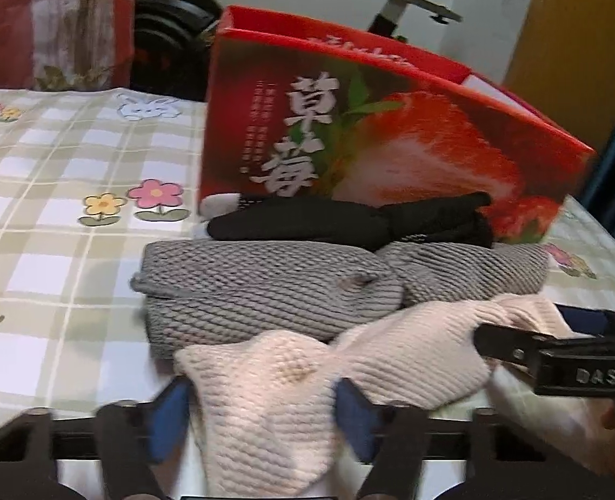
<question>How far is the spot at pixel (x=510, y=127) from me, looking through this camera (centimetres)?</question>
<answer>26.0 centimetres</answer>
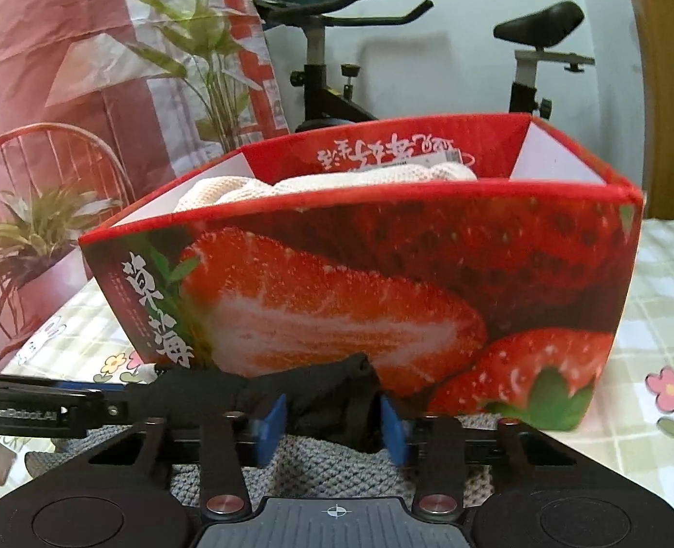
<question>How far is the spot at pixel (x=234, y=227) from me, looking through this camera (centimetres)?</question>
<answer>15.1 centimetres</answer>
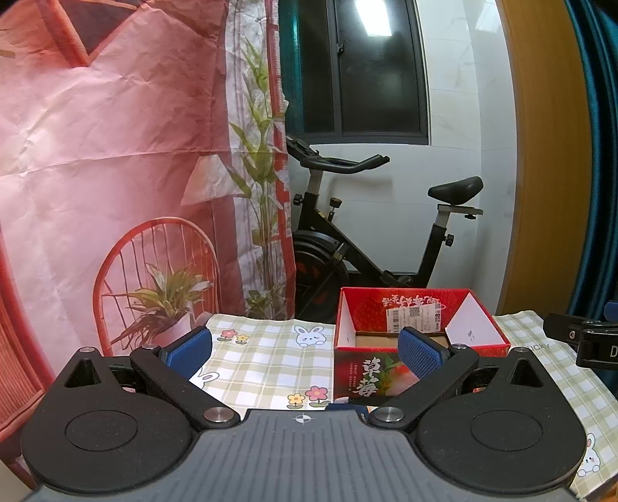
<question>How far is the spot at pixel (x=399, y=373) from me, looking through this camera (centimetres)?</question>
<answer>42.9 centimetres</answer>
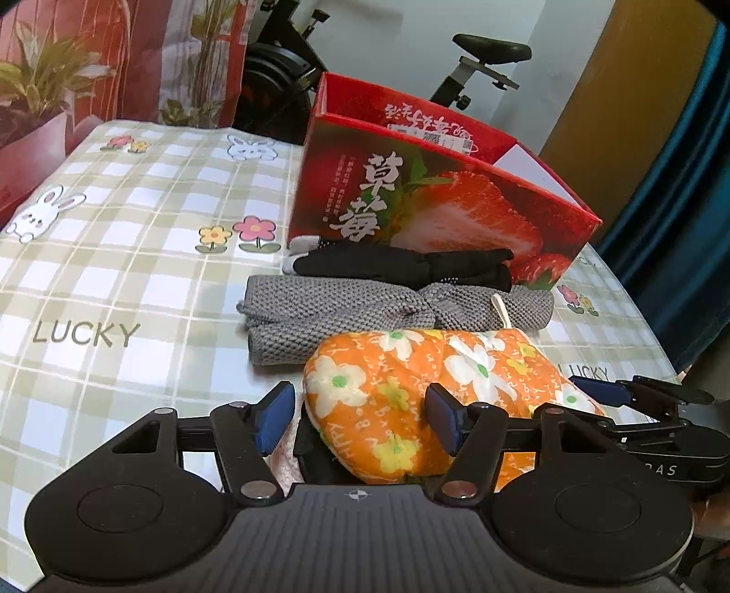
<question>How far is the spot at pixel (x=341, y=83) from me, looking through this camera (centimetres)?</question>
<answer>37.9 centimetres</answer>
